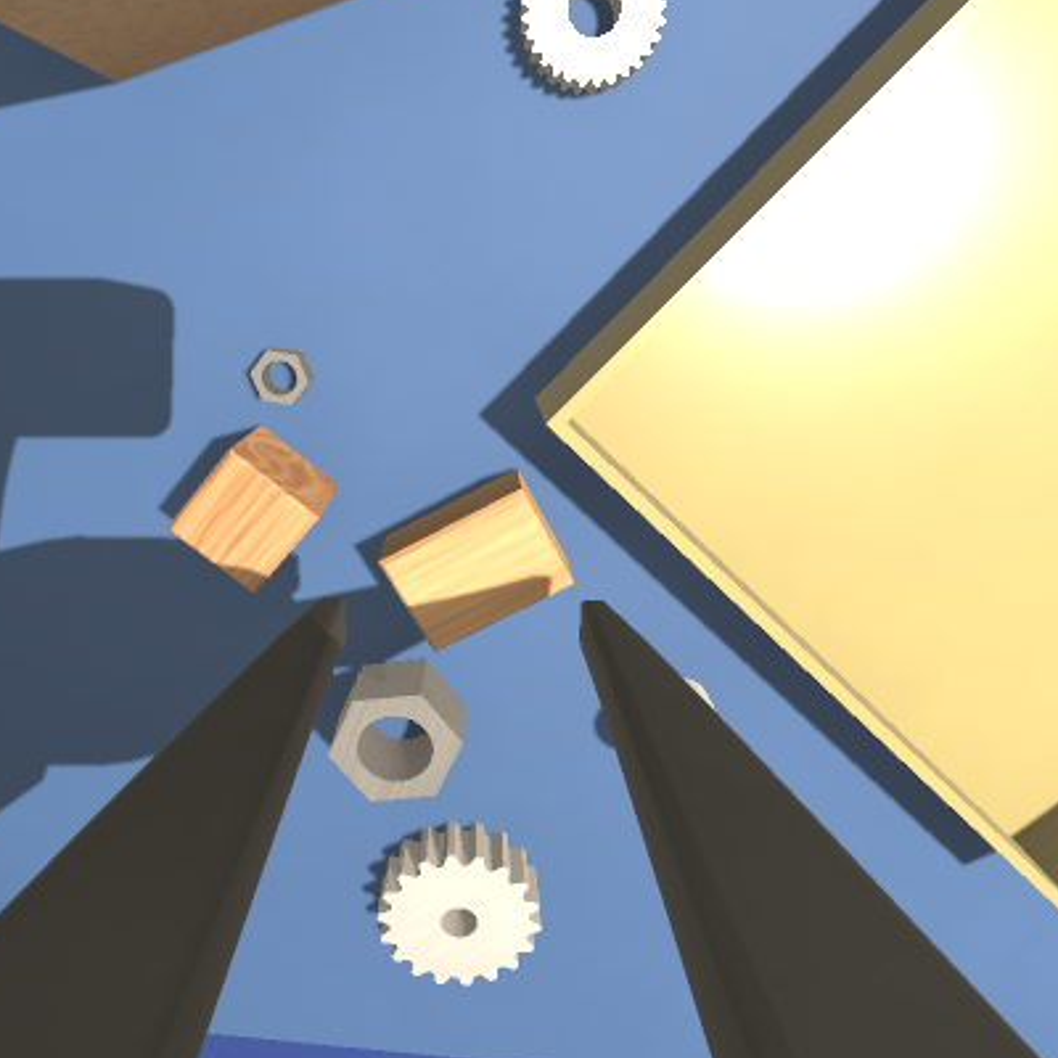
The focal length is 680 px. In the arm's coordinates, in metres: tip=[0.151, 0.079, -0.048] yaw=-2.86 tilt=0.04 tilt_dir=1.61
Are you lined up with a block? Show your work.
Block: at (474, 562)
Going straight down, the gripper lands at: (464, 582)
Gap right in the picture ≈ 0.002 m
Gap up in the picture ≈ 0.006 m
Picture right, in the arm's axes = (cos(yaw), sin(yaw)) = (cos(-2.86), sin(-2.86)) = (-0.961, -0.278)
Picture up, in the arm's axes = (-sin(yaw), cos(yaw)) = (0.278, -0.961)
Move = gap right × picture right + gap up × picture up = 0.002 × (-0.961, -0.278) + 0.006 × (0.278, -0.961) = (0.000, -0.006) m
New position = tip + move = (0.151, 0.079) + (0.000, -0.006) = (0.151, 0.073) m
Length of the move = √(0.000² + (-0.006)²) = 0.006 m
Lined up (within 0.02 m)? 0.006 < 0.02, so yes
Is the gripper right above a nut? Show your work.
Nut: at (390, 755)
Going straight down, the gripper lands at: (464, 582)
Gap right in the picture ≈ -0.022 m
Gap up in the picture ≈ -0.061 m
Picture right, in the arm's axes = (cos(yaw), sin(yaw)) = (cos(-2.86), sin(-2.86)) = (-0.961, -0.278)
Picture up, in the arm's axes = (-sin(yaw), cos(yaw)) = (0.278, -0.961)
Move = gap right × picture right + gap up × picture up = -0.022 × (-0.961, -0.278) + (-0.061) × (0.278, -0.961) = (0.004, 0.065) m
New position = tip + move = (0.151, 0.079) + (0.004, 0.065) = (0.155, 0.144) m
Length of the move = √(0.004² + 0.065²) = 0.065 m
Lined up (within 0.02 m)? 0.065 ≥ 0.02, so no
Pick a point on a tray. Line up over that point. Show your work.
Tray: at (1032, 366)
Going straight down, the gripper lands at: (464, 582)
Gap right in the picture ≈ 0.143 m
Gap up in the picture ≈ 0.054 m
Picture right, in the arm's axes = (cos(yaw), sin(yaw)) = (cos(-2.86), sin(-2.86)) = (-0.961, -0.278)
Picture up, in the arm's axes = (-sin(yaw), cos(yaw)) = (0.278, -0.961)
Move = gap right × picture right + gap up × picture up = 0.143 × (-0.961, -0.278) + 0.054 × (0.278, -0.961) = (-0.122, -0.092) m
New position = tip + move = (0.151, 0.079) + (-0.122, -0.092) = (0.029, -0.013) m
Length of the move = √((-0.122)² + (-0.092)²) = 0.153 m
Lined up already (within 0.02 m)? 0.153 ≥ 0.02, so no
